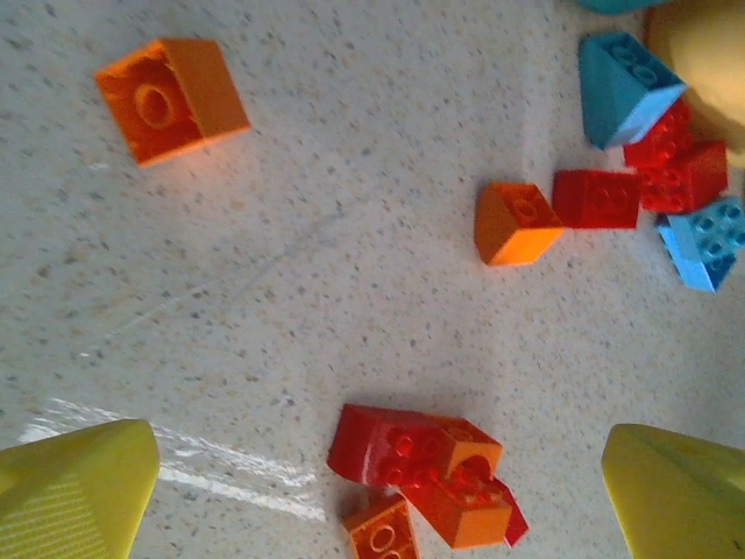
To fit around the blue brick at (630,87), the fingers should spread 5.4 cm.
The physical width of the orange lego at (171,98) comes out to 4.1 cm.
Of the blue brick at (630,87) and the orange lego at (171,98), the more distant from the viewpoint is the blue brick.
